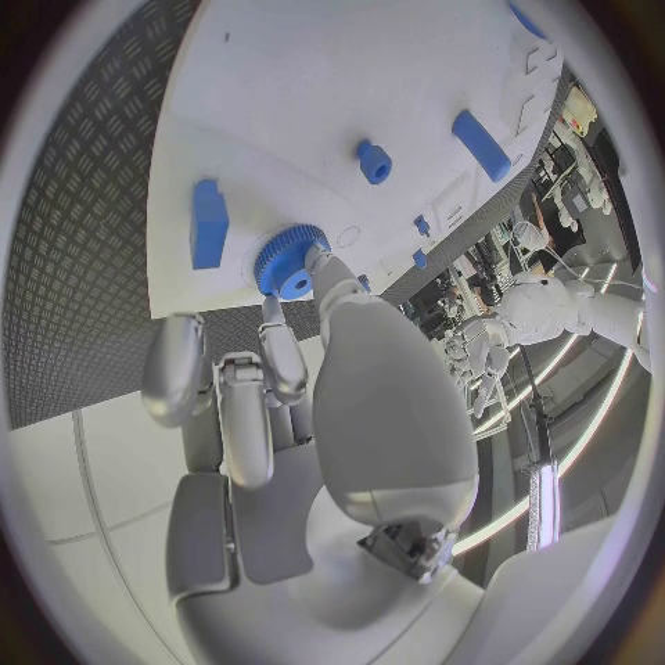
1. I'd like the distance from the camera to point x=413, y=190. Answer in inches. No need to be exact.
It's about 5 inches away.
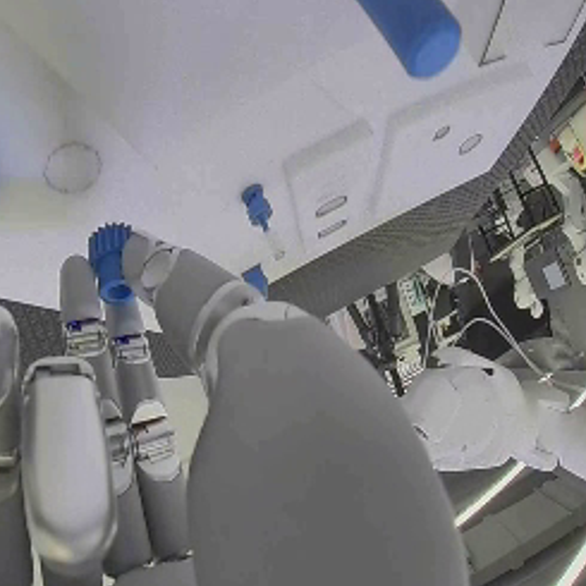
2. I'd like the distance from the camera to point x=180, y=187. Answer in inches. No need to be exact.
It's about 6 inches away.
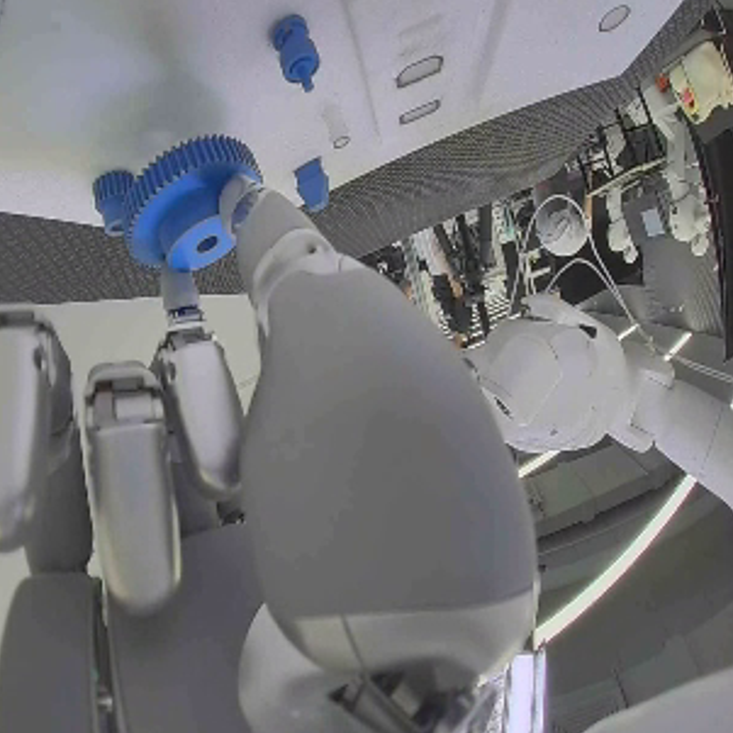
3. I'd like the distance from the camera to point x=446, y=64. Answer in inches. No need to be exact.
It's about 5 inches away.
